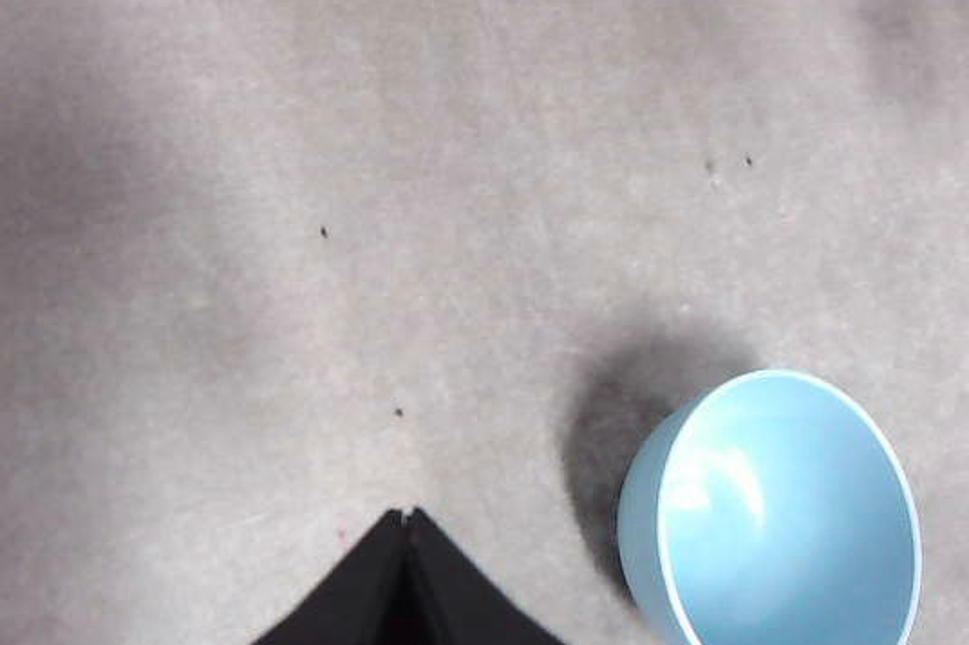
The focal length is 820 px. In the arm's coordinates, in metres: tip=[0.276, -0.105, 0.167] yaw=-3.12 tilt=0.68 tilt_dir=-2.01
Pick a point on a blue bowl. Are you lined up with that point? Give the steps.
Blue bowl: pixel (771, 544)
Spot straight below the gripper: (247, 556)
Gap right in the picture ≈ 0.219 m
Gap up in the picture ≈ 0.005 m
Picture right, in the arm's axes = (cos(yaw), sin(yaw)) = (cos(-3.12), sin(-3.12)) = (-1.000, -0.022)
Picture up, in the arm's axes = (-sin(yaw), cos(yaw)) = (0.022, -1.000)
Move = gap right · picture right + gap up · picture up = 0.219 · (-1.000, -0.022) + 0.005 · (0.022, -1.000) = (-0.219, -0.010) m
Target = tip + move = (0.276, -0.105) + (-0.219, -0.010) = (0.057, -0.115) m
Distance to move = √((-0.219)² + (-0.010)²) = 0.219 m
Lined up (within 0.02 m)? 0.219 ≥ 0.02, so no
